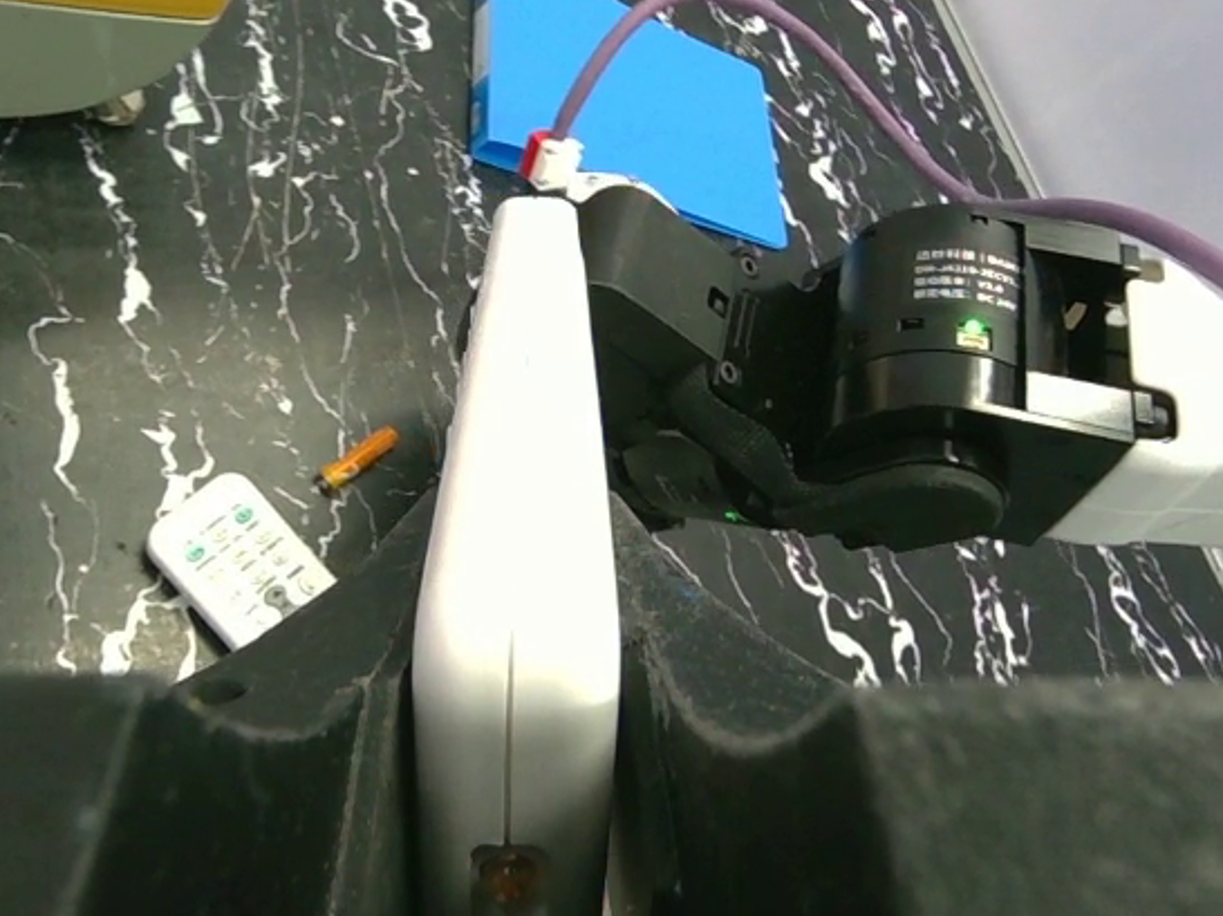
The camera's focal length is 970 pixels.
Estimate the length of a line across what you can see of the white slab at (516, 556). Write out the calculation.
Real span ≈ 1.6 cm
Opposite edges: (426, 556), (614, 556)
Span in pixels = 614 - 426 = 188 px
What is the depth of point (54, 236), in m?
0.435
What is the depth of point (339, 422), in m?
0.460
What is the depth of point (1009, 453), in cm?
23.2
